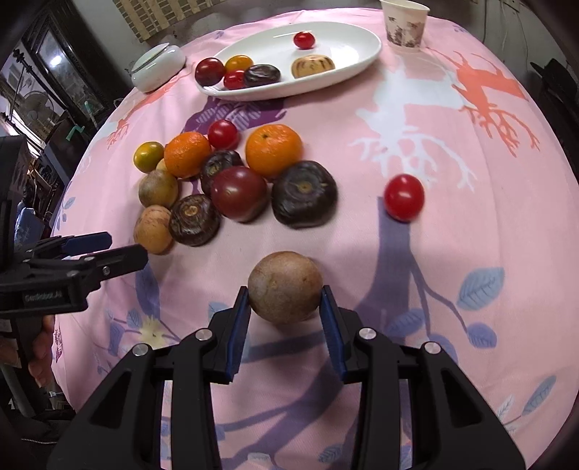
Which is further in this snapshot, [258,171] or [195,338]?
[258,171]

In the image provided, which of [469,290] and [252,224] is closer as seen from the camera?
[469,290]

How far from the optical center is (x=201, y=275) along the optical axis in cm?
16.2

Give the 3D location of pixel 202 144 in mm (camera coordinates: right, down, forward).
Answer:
(-77, -83, 178)

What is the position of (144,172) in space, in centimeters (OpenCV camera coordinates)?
(-17.0, -7.6, 21.9)

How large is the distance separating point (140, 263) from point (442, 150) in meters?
0.251

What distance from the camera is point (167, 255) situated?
17.7 centimetres

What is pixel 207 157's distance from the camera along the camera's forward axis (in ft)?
0.584

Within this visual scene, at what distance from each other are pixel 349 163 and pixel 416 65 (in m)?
0.202

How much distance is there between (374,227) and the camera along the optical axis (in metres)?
0.142

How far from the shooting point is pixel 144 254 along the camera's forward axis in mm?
137

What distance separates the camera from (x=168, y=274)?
0.171 metres

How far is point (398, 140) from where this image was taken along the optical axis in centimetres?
15.7

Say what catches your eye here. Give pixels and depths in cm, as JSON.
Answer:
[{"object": "round brown fruit", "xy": [286, 285], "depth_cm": 10.4}]

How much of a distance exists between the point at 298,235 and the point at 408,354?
106 millimetres

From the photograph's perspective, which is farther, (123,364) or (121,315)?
(121,315)

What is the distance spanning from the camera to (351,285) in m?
0.133

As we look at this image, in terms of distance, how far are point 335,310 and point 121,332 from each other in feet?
0.643
